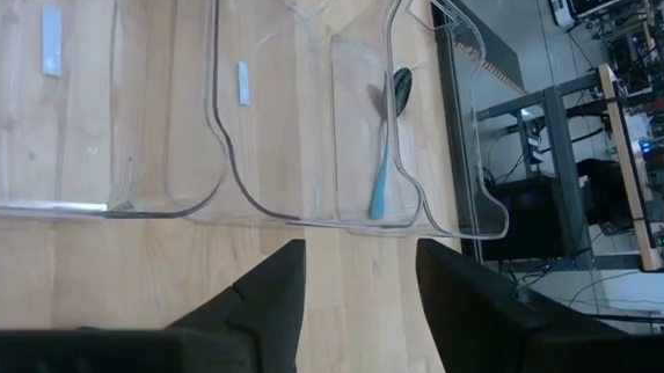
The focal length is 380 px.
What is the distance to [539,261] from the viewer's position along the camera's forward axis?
240.2 centimetres

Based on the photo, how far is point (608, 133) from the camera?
239.9 cm

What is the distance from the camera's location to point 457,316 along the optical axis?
80mm

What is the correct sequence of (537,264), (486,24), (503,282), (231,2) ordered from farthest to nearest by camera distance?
(486,24)
(537,264)
(231,2)
(503,282)

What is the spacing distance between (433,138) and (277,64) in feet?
0.914

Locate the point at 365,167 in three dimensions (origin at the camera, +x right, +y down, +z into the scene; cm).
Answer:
(3.7, -2.1, 41.8)

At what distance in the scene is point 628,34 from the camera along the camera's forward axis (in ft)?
12.692

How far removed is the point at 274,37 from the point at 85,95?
18.0cm

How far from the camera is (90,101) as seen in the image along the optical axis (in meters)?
0.232

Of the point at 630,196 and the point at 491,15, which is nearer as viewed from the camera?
the point at 630,196

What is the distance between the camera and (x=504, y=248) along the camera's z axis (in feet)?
8.347

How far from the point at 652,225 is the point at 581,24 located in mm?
3132

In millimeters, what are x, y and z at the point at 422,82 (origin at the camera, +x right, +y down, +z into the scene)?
(131, -150, 546)

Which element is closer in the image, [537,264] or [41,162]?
[41,162]

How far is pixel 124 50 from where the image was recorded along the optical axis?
0.829 ft

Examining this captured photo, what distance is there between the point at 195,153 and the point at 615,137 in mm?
2580

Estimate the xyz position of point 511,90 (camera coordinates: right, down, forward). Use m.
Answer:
(1.585, -0.845, 3.326)

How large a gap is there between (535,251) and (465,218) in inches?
84.86

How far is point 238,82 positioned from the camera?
31.6 cm

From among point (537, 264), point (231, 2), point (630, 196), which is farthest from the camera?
point (537, 264)

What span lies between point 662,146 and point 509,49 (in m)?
1.479

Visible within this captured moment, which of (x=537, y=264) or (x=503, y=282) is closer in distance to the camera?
(x=503, y=282)

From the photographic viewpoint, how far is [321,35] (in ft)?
1.327
